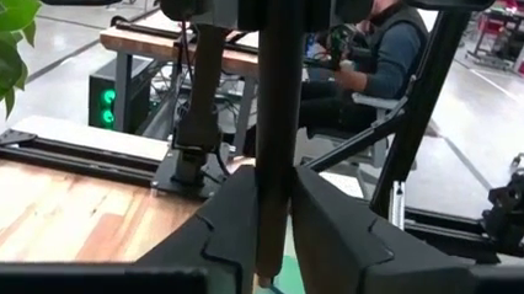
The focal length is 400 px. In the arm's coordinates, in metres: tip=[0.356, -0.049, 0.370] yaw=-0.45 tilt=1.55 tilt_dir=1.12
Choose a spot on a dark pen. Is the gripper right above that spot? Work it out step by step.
Dark pen: pixel (285, 76)
Where the gripper would land: (280, 185)
Error right in the image ≈ -0.005 m
Error up in the image ≈ -0.007 m, after correcting for the viewing angle (in raw pixels, the point is above the landing spot)
Image right, in the arm's axes = (cos(yaw), sin(yaw)) = (cos(-0.45), sin(-0.45)) = (0.900, -0.435)
Image up, in the arm's axes = (-sin(yaw), cos(yaw)) = (0.435, 0.900)
Move = error right × image right + error up × image up = -0.005 × (0.900, -0.435) + (-0.007) × (0.435, 0.900) = (-0.008, -0.004) m
New position = tip + move = (0.356, -0.049) + (-0.008, -0.004) = (0.348, -0.053) m
Distance to move = √((-0.008)² + (-0.004)²) = 0.009 m
Lined up (within 0.02 m)? 0.009 < 0.02, so yes
